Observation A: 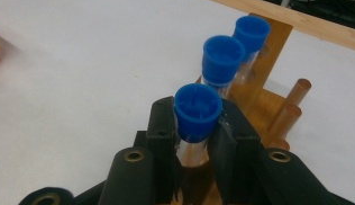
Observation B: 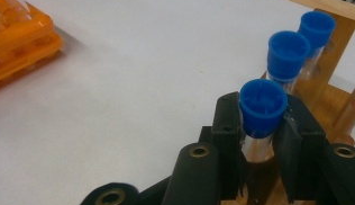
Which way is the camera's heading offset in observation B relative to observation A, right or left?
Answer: Left.
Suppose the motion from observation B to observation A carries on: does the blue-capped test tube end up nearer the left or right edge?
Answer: Left.
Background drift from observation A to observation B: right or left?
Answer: Right.
